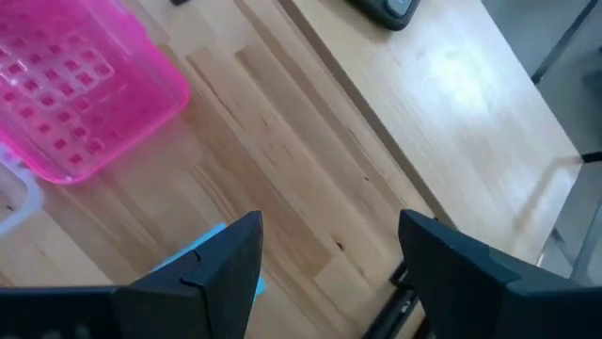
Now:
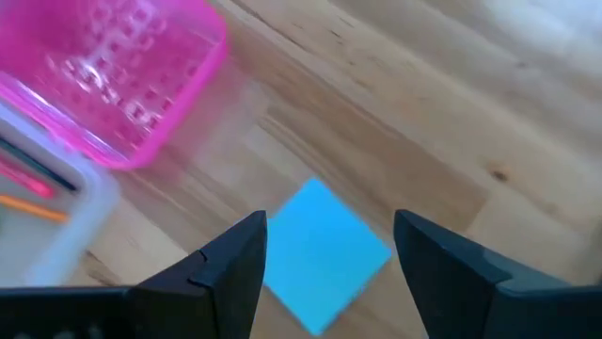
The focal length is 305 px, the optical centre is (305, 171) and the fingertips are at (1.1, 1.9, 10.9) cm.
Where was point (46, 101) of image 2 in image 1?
out of view
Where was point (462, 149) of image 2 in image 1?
[323, 223]
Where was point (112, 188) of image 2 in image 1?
[37, 198]
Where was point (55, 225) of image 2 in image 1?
out of view
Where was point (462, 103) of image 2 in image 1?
[330, 193]
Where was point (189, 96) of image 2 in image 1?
[142, 138]
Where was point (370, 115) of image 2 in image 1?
[273, 187]
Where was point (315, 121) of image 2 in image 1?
[234, 181]
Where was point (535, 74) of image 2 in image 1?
[371, 187]
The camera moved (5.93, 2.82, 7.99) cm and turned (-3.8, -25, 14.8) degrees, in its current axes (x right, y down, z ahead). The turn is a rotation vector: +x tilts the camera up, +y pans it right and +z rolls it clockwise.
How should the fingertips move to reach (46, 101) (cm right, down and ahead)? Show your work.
Same point in image 1: out of view, so can't triangulate
Depth ~ 24.2 cm
Right of the camera ~ -20.8 cm
Down from the camera ~ -5.7 cm
Offset = (right, down, depth) - fingertips = (-20.8, -5.7, 24.2) - (1.1, 1.9, 10.9) = (-21.9, -7.6, 13.3) cm
If I closed now, would that point be between the fingertips? no
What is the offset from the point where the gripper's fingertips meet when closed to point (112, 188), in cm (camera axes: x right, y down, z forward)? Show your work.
Same point in image 1: (37, 198)
Lens distortion: small
Without the rotation = (37, 198) rotated by (3.8, 25, -14.8) degrees = (225, 212)
Parallax in x = 225 - 112 = 113 px
Pixels from centre = 225 - 305 = -80 px
Depth = (focal length * move right - pixels from centre * move ahead) / parallax = (305 * 5.93 - (-80) * 7.99) / 113 = (1808.65 - (-639.2)) / 113 = 2447.85 / 113 = 21.7 cm
Right of the camera ~ -13.9 cm
Down from the camera ~ 1.3 cm
Offset = (right, down, depth) - fingertips = (-13.9, 1.3, 21.7) - (1.1, 1.9, 10.9) = (-15.0, -0.6, 10.8) cm
If I closed now, would that point be between the fingertips? no
